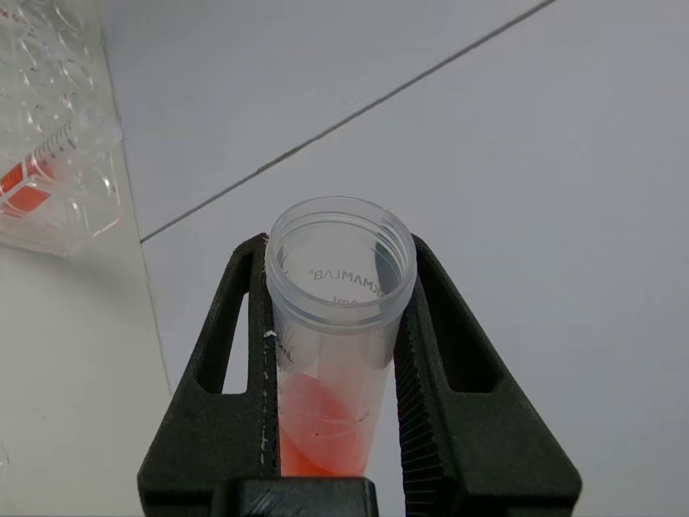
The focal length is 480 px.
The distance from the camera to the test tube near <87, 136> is 12.2 in.
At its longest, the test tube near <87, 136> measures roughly 4.0 in.
